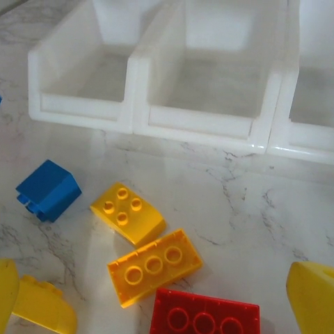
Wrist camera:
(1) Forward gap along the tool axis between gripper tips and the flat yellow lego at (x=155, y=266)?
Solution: Approx. 8.3 centimeters
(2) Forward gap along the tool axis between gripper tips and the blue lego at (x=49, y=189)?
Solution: Approx. 12.9 centimeters
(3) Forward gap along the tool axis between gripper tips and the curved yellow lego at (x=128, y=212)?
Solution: Approx. 11.6 centimeters
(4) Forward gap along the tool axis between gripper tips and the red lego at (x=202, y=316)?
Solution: Approx. 4.6 centimeters
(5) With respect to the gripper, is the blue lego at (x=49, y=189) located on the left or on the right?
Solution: Left
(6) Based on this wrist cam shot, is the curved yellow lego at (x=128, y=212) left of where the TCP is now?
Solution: Yes
